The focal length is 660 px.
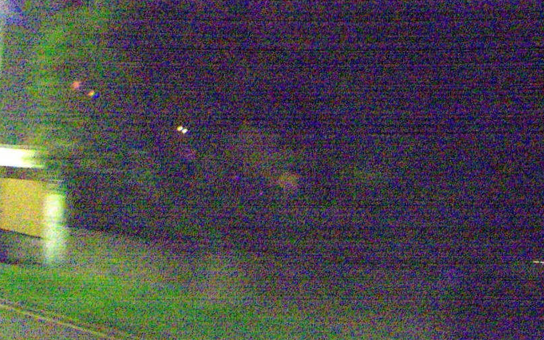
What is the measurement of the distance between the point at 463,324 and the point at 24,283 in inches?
229

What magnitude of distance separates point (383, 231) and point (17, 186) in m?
11.3

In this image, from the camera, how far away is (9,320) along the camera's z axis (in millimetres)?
7557

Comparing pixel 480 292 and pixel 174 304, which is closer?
pixel 480 292

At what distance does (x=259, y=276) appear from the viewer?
9.25 metres

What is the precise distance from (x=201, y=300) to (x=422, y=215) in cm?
365

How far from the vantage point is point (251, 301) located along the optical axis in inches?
364

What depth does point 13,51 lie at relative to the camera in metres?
17.7

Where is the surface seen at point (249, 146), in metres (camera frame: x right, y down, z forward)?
(-0.29, -0.30, 9.42)

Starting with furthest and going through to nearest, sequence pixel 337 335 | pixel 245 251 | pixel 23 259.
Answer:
pixel 23 259 > pixel 245 251 > pixel 337 335

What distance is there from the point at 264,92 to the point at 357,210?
202 cm

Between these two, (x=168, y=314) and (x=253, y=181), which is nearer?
(x=168, y=314)

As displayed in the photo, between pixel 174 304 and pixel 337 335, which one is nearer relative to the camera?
pixel 337 335

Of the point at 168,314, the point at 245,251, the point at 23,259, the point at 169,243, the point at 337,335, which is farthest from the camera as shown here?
the point at 23,259

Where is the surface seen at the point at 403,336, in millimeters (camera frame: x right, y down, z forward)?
(1579, 1923, 7678)

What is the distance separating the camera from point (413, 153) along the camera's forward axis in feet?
25.6

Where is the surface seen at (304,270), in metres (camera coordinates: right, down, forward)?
(0.45, 1.31, 8.82)

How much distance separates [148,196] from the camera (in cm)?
1083

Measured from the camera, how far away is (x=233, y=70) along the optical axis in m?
9.10

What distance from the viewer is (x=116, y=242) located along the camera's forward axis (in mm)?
11138

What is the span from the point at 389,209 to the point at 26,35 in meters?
13.0

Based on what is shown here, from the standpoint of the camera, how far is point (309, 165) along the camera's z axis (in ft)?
28.9

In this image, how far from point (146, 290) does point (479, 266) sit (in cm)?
475
